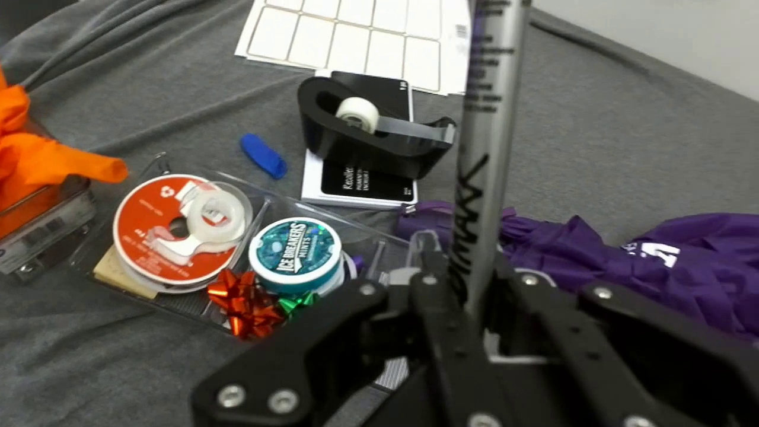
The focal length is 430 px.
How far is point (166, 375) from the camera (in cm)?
35.0
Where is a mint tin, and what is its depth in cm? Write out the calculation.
Location: (295, 255)
Opposite edges: (249, 260), (342, 252)
Span in the image = √((342 − 249)² + (260 − 252)²) = 93 px
Real span ≈ 7.6 cm
Depth = focal length × real span ÷ span in the image = 430 × 7.6 ÷ 93 = 35.1 cm
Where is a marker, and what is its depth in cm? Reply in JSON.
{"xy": [488, 136], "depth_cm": 11.9}
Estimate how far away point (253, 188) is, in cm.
45.3
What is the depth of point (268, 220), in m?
0.41
